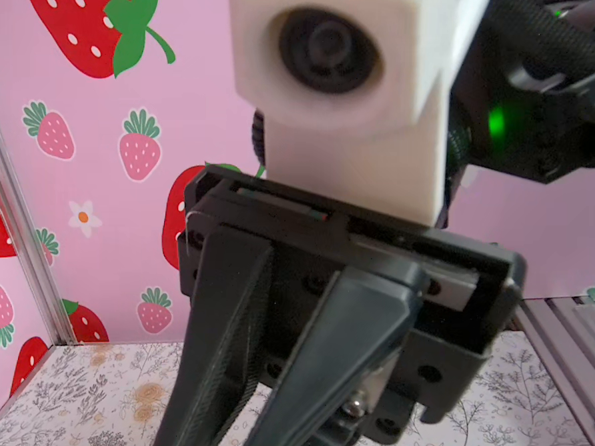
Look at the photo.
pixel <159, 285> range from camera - 731 mm
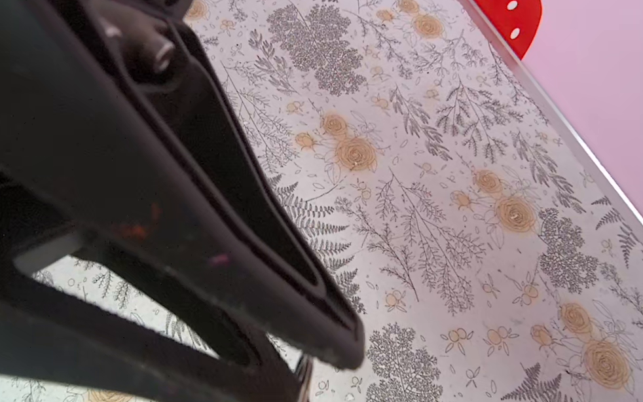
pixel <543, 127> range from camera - 539 mm
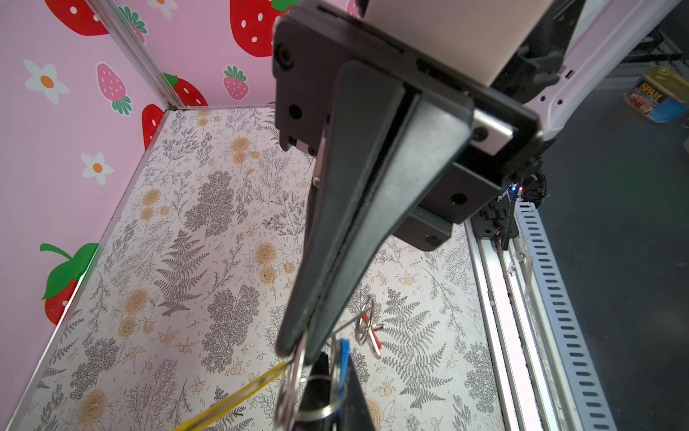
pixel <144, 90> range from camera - 617 mm
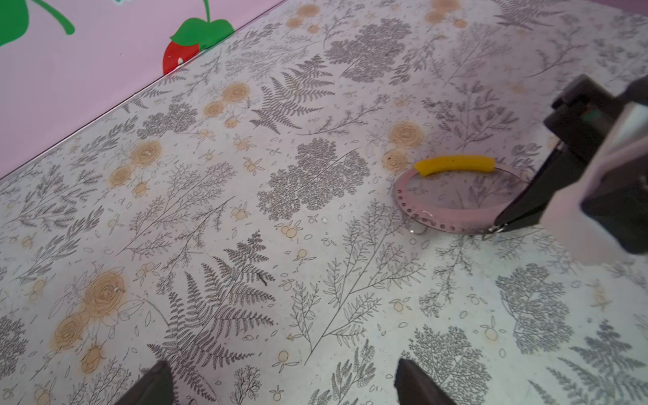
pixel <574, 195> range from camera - 147 mm
